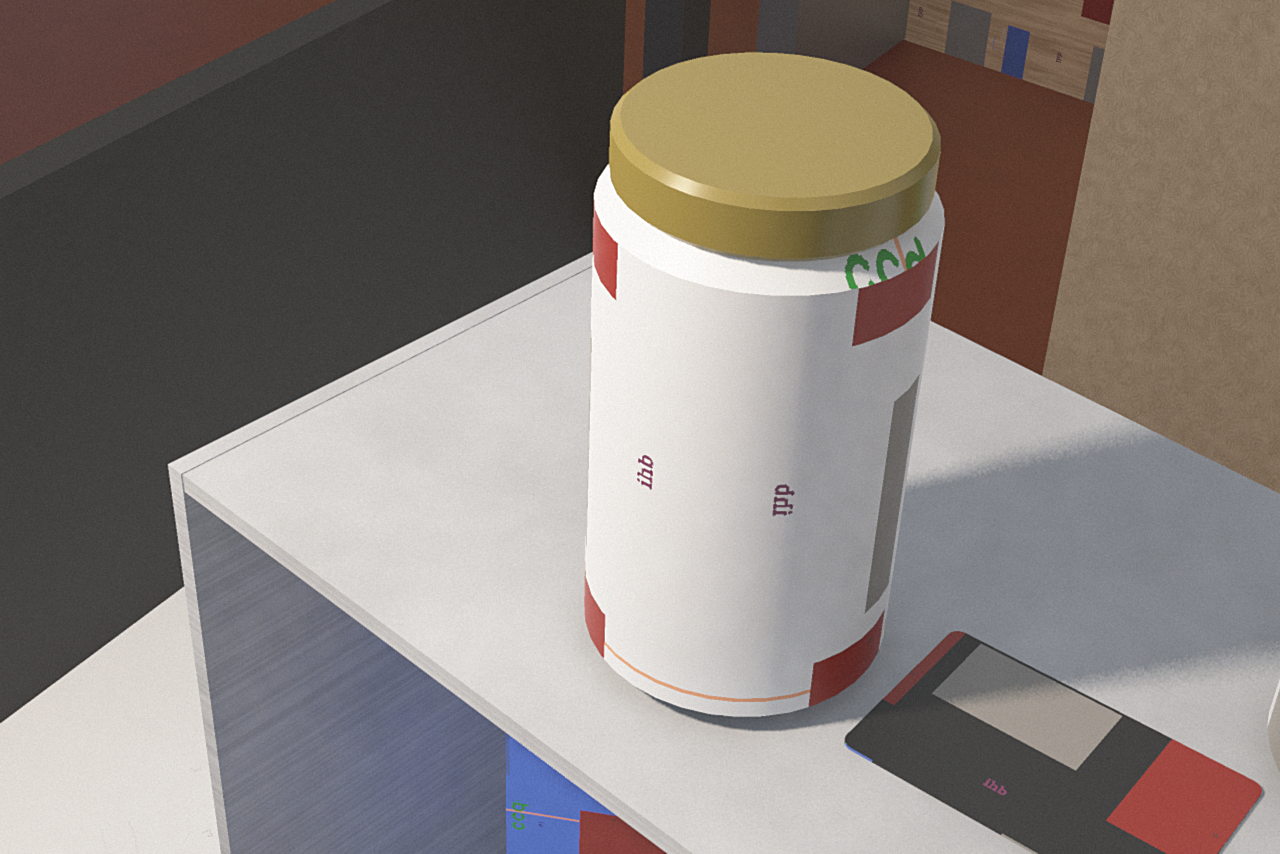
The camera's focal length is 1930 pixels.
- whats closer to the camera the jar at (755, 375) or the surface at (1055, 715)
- the jar at (755, 375)
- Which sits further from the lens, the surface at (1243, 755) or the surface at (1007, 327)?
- the surface at (1007, 327)
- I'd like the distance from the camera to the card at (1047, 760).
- 18.3 inches
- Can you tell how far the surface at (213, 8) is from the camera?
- 138.6 inches
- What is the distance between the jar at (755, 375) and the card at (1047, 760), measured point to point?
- 5.1 inches
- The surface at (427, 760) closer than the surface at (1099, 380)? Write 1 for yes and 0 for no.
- 1
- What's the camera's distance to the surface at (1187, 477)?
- 22.0 inches
